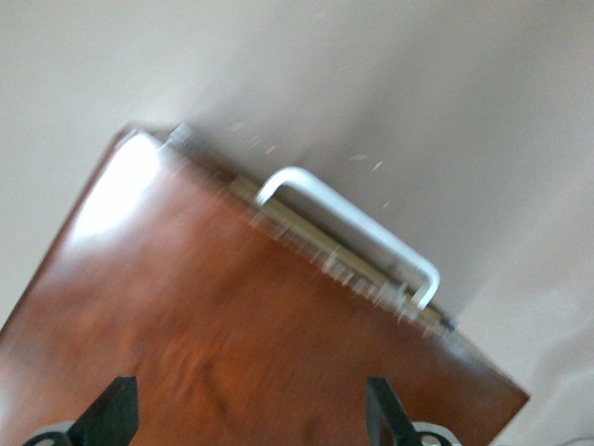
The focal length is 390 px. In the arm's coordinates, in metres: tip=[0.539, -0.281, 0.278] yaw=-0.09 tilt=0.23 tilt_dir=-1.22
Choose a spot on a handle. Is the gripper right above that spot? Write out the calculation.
Handle: at (297, 177)
Where the gripper would land: (246, 302)
Error right in the image ≈ 0.064 m
Error up in the image ≈ 0.046 m
Image right, in the arm's axes = (cos(yaw), sin(yaw)) = (cos(-0.09), sin(-0.09)) = (0.996, -0.090)
Image up, in the arm's axes = (-sin(yaw), cos(yaw)) = (0.090, 0.996)
Move = error right * image right + error up * image up = 0.064 * (0.996, -0.090) + 0.046 * (0.090, 0.996) = (0.068, 0.040) m
Target = tip + move = (0.539, -0.281) + (0.068, 0.040) = (0.607, -0.241) m
Length of the move = sqrt(0.068^2 + 0.040^2) = 0.079 m
Lined up (within 0.02 m)? 0.079 >= 0.02, so no
